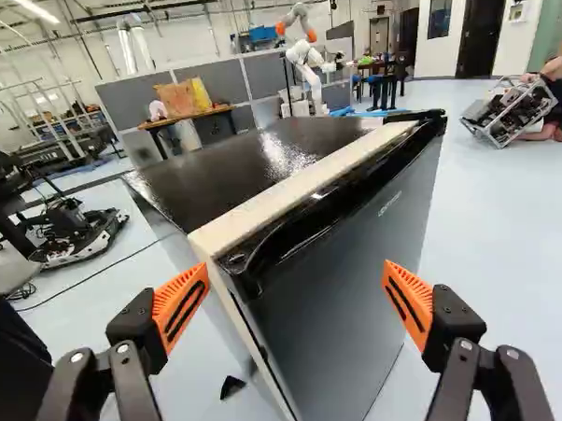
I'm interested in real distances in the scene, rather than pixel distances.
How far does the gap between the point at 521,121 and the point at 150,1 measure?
6.730 meters

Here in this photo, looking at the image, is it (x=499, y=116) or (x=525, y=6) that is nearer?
(x=499, y=116)

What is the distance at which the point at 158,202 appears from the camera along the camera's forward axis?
290 millimetres

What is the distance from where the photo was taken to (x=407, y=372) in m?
0.682

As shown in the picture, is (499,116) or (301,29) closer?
(499,116)

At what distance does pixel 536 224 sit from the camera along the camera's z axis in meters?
1.094

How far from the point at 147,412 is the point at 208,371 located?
94.8 cm

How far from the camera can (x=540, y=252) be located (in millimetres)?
941

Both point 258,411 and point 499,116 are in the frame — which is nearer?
point 258,411

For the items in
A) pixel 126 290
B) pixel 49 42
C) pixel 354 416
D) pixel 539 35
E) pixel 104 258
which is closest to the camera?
pixel 354 416

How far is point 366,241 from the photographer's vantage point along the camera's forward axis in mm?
281

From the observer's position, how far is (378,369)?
557 mm

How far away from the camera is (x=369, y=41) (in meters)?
6.789

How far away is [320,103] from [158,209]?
277.3cm

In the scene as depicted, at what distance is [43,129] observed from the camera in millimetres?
4419

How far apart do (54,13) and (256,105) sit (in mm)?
4652

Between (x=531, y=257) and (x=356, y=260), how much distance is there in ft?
4.167

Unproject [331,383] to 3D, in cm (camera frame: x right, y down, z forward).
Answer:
(8.4, 28.7, 35.0)

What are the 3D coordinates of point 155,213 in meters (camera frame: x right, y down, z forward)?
(-0.161, 0.004, 0.297)

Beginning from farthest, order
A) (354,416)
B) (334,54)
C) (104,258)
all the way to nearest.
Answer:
(334,54)
(104,258)
(354,416)

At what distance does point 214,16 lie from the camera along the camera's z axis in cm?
580.6

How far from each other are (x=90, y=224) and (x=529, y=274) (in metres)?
2.805

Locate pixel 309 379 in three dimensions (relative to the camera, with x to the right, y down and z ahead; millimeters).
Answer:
(39, 231, 290)
